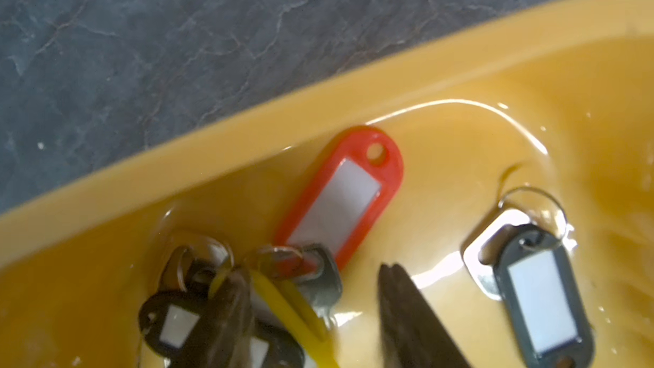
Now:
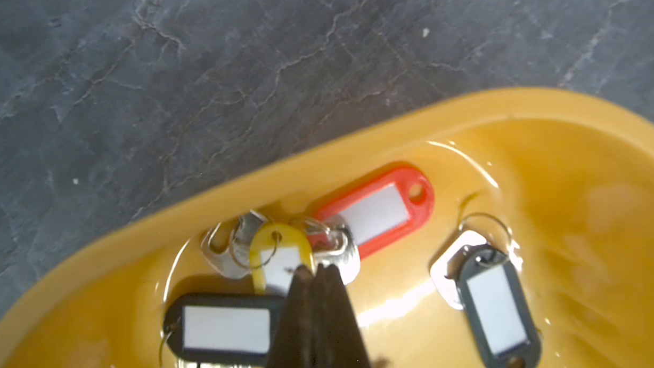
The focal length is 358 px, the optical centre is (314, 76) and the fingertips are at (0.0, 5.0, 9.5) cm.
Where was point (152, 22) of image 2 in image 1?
out of view
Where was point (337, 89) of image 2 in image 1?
[352, 37]
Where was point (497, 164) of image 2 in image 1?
[550, 128]
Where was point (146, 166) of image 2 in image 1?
[123, 128]
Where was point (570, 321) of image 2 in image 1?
[632, 316]
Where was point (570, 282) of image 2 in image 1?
[636, 269]
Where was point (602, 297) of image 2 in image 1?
out of view
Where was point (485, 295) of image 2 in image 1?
[529, 284]
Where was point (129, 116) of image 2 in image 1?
[102, 68]
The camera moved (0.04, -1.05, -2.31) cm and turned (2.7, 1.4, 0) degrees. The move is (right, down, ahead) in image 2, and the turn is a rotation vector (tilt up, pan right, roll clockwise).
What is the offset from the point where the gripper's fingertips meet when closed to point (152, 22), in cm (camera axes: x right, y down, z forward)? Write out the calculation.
Same point in image 1: out of view, so can't triangulate
Depth by eye ≈ 12.8 cm
Right of the camera = (x - centre x) · depth / focal length = (152 - 314) · 12.8 / 358 = -5.8 cm
Down from the camera = (y - centre y) · depth / focal length = (22 - 76) · 12.8 / 358 = -1.9 cm
From the fingertips = (right, down, depth) - fingertips = (-5.8, -1.9, 12.8) - (0.0, 5.0, 9.5) = (-5.8, -6.9, 3.3) cm
If I closed now, would that point be between the fingertips? no
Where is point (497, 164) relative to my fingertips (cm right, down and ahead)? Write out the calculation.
Same point in image 1: (550, 128)
Lens distortion: small
Without the rotation = (550, 128) rotated by (-2.7, -1.4, 0) degrees = (539, 144)
Disparity in x = 539 - 497 = 42 px
Pixels from centre = 539 - 314 = 225 px
Depth = (focal length · move right - pixels from centre · move ahead) / disparity = (358 · 0.04 - 225 · (-2.31)) / 42 = (14.32 - (-519.75)) / 42 = 534.07 / 42 = 12.7 cm
Right of the camera ≈ 6.5 cm
Down from the camera ≈ 2.9 cm
From the fingertips = (right, down, depth) - fingertips = (6.5, 2.9, 12.7) - (0.0, 5.0, 9.5) = (6.5, -2.1, 3.2) cm
If I closed now, would that point be between the fingertips? no
